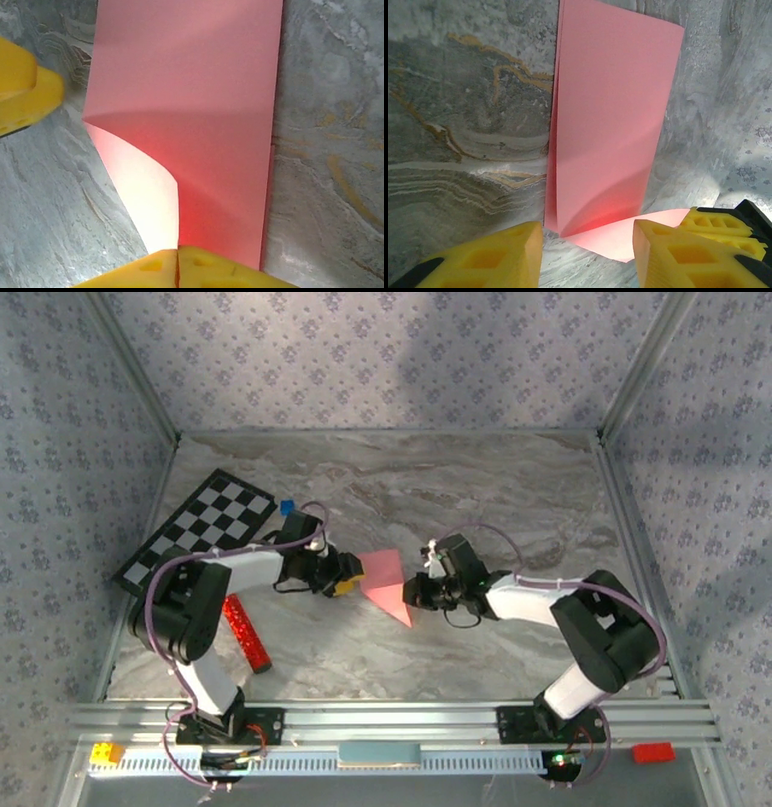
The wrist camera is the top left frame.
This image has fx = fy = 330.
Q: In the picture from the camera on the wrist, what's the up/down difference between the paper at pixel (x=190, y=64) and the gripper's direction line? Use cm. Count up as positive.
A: +4.4
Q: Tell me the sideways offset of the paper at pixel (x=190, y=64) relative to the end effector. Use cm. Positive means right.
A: +0.5
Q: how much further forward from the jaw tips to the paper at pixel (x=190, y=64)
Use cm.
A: 5.7
